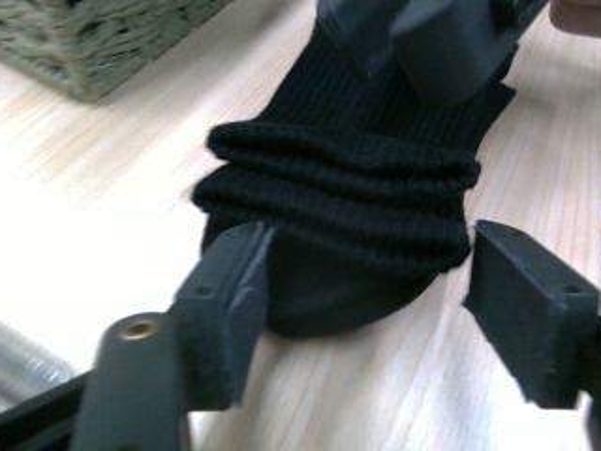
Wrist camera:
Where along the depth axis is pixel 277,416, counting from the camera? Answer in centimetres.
Looks like 11.0 cm.

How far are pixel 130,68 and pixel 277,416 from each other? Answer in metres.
Somewhere around 0.135 m.

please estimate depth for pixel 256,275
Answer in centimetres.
Close to 8.2 cm.

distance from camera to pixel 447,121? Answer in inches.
The camera is 6.1 in from pixel 447,121.

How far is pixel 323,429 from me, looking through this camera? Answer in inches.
I'd estimate 4.3 in.

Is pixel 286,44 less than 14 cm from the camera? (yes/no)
no

